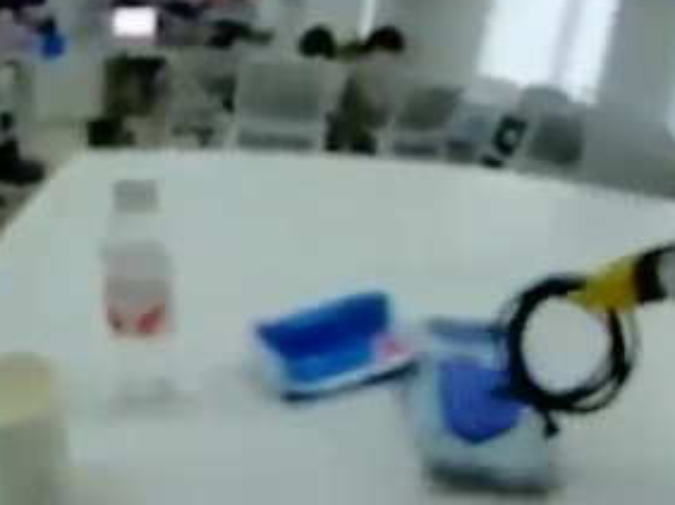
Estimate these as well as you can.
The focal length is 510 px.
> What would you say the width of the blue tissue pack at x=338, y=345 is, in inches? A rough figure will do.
3in.
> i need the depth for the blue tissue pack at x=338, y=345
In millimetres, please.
451mm.
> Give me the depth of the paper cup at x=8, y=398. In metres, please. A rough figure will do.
0.23m.
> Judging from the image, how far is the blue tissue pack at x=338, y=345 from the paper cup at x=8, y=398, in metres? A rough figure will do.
0.28m.
